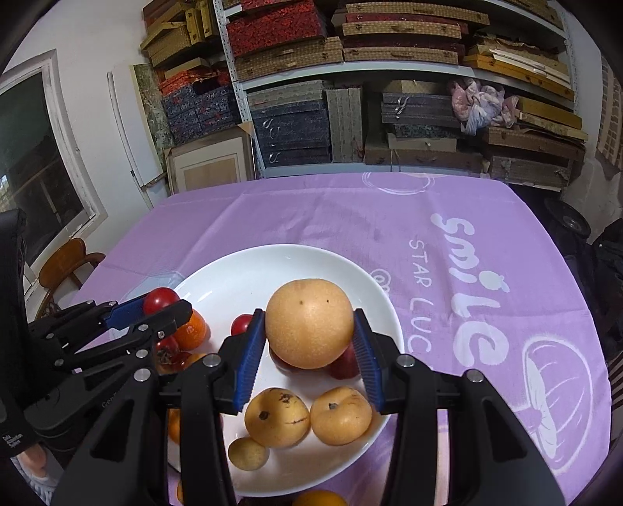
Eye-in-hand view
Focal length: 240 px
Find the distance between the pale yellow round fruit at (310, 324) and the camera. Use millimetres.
About 103 millimetres from the camera.

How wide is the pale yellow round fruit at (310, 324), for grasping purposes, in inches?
1.7 inches or so.

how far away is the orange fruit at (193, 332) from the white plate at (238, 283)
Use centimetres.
Around 8.7 centimetres, point to point.

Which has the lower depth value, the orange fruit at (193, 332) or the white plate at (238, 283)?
The orange fruit, I think.

